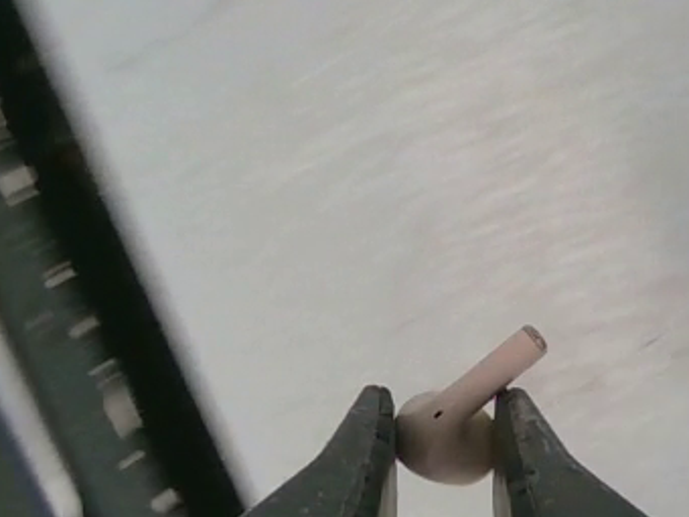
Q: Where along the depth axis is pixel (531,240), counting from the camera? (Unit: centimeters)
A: I'd estimate 19.7cm.
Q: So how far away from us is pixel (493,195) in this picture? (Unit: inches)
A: 7.9in.
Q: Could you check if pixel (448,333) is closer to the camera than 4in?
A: No.
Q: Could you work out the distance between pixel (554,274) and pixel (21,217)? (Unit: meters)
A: Best guess: 0.178m.
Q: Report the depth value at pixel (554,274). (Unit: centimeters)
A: Looks like 19.7cm.
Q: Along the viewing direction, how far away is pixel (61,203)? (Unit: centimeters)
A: The depth is 28.3cm.
